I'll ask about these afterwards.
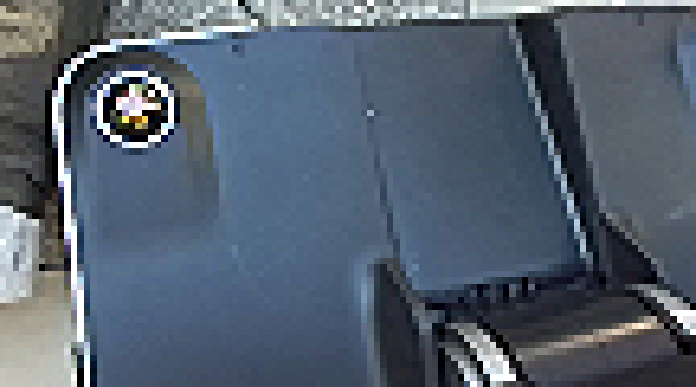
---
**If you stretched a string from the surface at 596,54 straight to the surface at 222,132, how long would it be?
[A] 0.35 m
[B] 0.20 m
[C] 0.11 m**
A

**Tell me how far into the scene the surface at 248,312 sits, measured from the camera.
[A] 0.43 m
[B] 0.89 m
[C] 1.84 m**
A

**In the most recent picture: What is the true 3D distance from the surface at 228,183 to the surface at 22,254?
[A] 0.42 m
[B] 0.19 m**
B

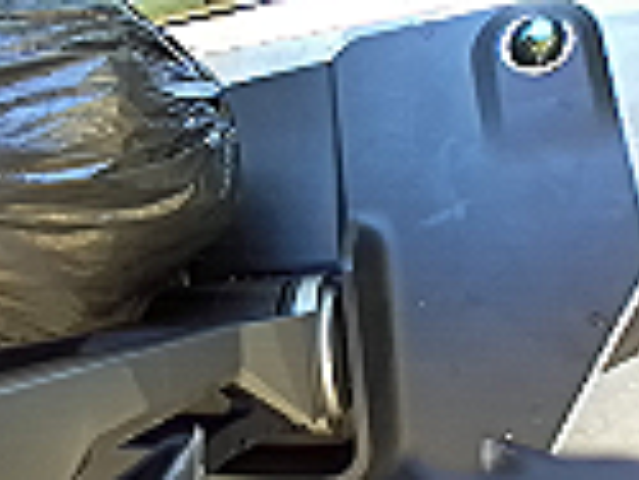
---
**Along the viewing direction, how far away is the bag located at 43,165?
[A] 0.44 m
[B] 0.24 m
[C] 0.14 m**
B

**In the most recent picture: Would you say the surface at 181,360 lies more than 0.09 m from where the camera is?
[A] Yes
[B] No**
A

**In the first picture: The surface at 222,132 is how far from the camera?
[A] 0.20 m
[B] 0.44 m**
B

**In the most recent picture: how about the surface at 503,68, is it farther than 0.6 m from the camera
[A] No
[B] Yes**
A

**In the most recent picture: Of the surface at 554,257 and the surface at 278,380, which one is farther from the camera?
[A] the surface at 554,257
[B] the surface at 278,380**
A

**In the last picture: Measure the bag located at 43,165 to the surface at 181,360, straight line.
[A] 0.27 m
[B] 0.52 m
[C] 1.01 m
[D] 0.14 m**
D

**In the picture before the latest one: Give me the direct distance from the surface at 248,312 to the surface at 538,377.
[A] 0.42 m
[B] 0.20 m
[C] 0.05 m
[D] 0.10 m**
B

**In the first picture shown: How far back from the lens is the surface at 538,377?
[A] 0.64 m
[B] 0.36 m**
B

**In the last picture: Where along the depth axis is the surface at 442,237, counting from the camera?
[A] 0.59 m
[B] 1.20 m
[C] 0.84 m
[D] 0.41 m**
D

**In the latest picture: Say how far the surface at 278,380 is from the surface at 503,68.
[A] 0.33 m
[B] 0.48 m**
A

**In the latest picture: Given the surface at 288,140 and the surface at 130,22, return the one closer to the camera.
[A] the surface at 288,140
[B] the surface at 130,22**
B

